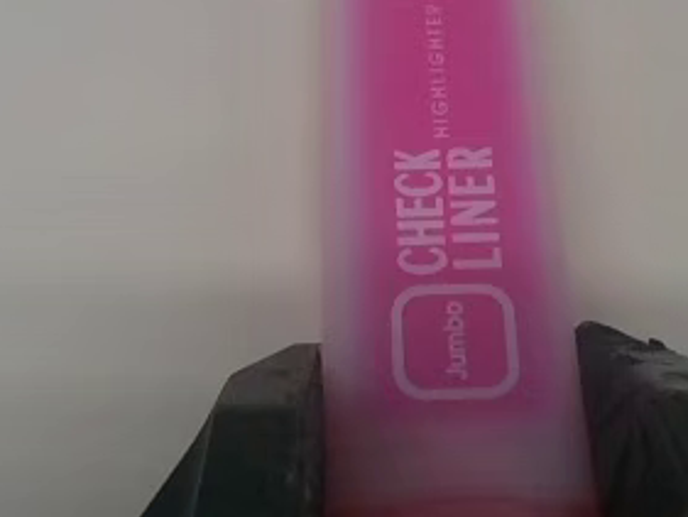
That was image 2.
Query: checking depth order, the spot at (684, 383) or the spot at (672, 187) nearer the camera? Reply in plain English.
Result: In the depth comparison of the spot at (684, 383) and the spot at (672, 187), the closer one is the spot at (684, 383).
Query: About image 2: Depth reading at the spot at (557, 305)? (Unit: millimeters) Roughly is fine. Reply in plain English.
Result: The spot at (557, 305) lies at roughly 98 mm from the camera.
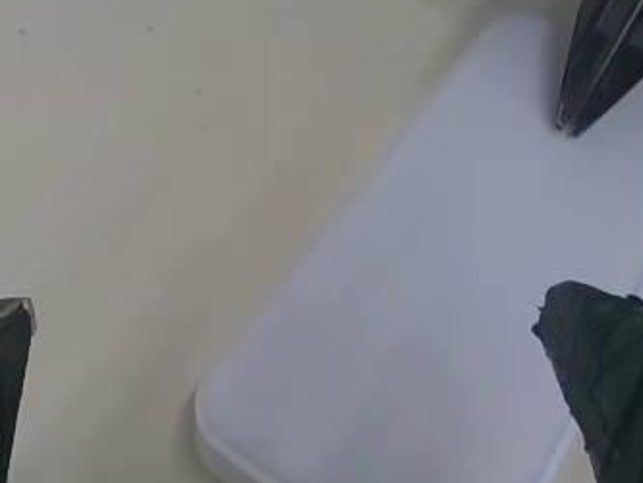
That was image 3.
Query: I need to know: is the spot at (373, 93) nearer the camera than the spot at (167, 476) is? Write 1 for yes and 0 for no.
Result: 0
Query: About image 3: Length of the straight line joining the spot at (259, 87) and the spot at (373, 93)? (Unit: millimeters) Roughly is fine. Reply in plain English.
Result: The spot at (373, 93) lies at a distance from the spot at (259, 87) of about 41 mm.
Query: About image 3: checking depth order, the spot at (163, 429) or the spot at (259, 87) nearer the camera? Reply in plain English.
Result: Looking at the spot at (163, 429) and the spot at (259, 87), what sits nearer the lens is the spot at (163, 429).
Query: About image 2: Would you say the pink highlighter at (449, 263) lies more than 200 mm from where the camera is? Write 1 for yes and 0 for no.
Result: 0
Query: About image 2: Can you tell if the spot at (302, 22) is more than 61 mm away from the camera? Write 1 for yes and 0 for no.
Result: 1
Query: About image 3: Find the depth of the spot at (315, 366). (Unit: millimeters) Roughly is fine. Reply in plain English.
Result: Seen from the camera, the spot at (315, 366) lies at a depth of 216 mm.
